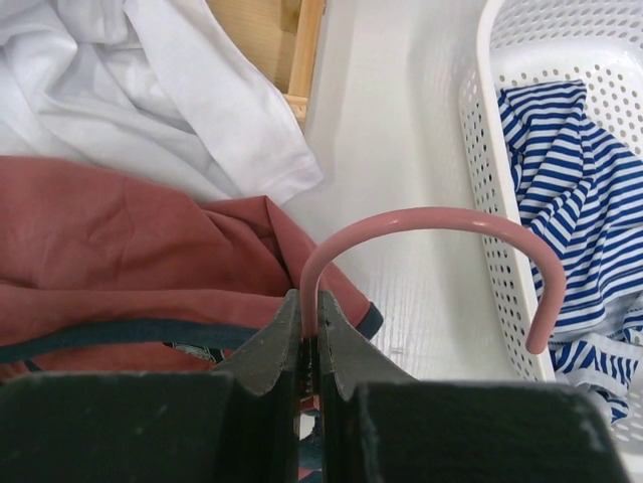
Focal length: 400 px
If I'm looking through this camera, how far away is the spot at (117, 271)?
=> Around 22.3 centimetres.
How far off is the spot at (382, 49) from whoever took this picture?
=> I'd say 35.2 centimetres.
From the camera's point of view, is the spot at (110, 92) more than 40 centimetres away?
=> No.
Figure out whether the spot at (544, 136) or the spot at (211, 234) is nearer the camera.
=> The spot at (211, 234) is nearer.
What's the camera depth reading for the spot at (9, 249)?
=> 24.5 centimetres from the camera.
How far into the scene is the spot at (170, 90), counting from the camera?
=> Somewhere near 27.2 centimetres.
